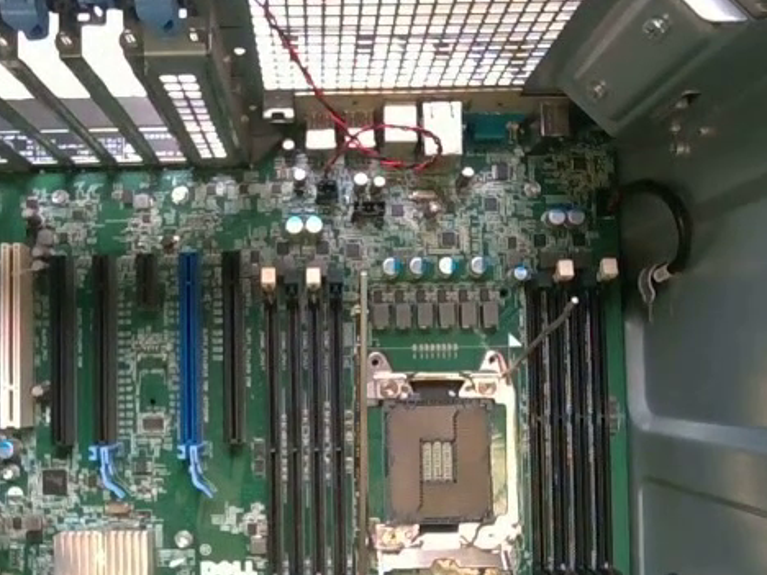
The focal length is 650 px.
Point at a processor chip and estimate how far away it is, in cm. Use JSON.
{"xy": [440, 474], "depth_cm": 30.8}
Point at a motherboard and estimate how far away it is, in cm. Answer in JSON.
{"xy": [207, 446], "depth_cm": 31.0}
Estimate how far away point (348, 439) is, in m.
0.309
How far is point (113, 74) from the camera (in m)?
0.222
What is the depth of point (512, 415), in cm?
30.9
